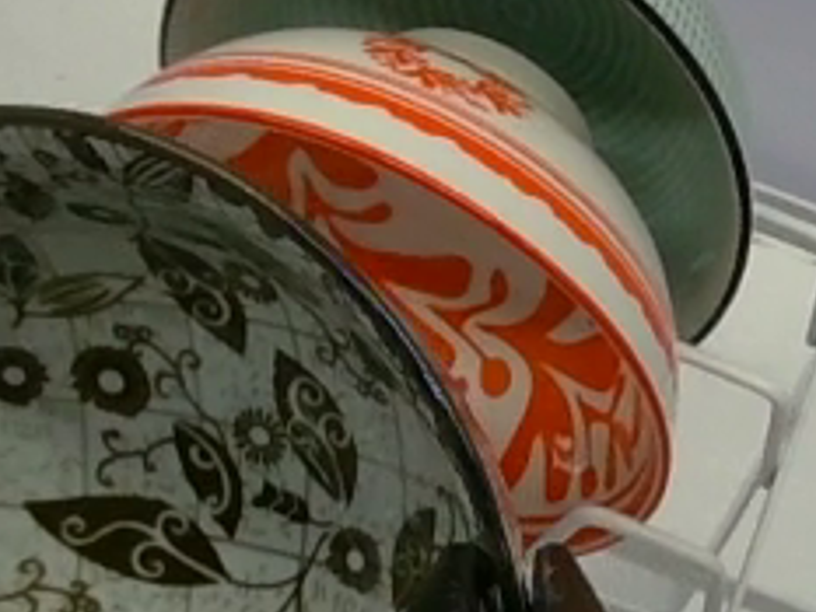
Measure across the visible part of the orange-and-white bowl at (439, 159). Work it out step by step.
Physical span ≈ 8.6 cm
Opposite edges: (273, 37), (672, 445)
Apparent span = √((672 − 273)² + (445 − 37)²) = 571 px
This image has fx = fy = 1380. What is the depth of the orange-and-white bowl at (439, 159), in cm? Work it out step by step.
Depth = focal length × physical span ÷ apparent span = 1380 × 8.6 ÷ 571 = 20.8 cm
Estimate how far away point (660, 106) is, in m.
0.22
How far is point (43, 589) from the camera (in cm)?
18.6
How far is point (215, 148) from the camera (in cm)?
19.4
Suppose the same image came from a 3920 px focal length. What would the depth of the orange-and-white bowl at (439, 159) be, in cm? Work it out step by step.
Depth = focal length × physical span ÷ apparent span = 3920 × 8.6 ÷ 571 = 59.0 cm
